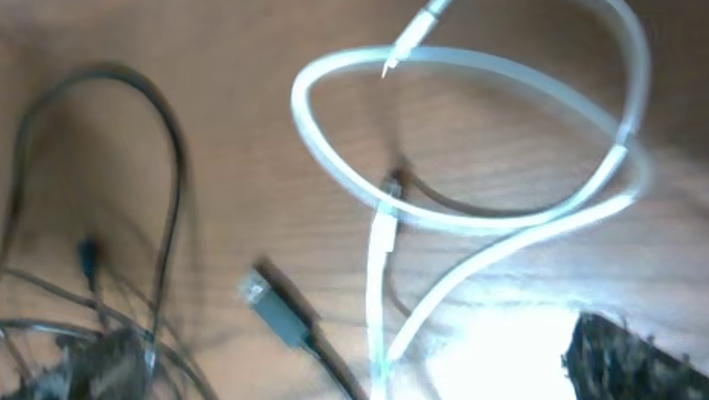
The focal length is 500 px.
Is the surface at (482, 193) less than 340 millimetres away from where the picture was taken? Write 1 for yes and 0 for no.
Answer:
1
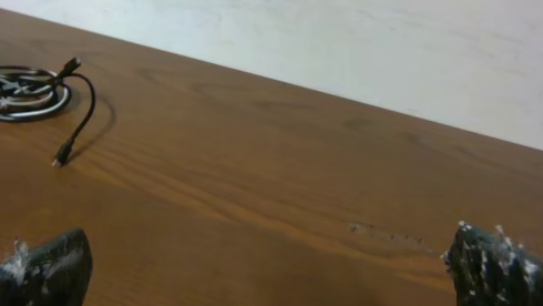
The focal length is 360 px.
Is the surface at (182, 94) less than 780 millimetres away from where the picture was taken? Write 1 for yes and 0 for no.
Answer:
1
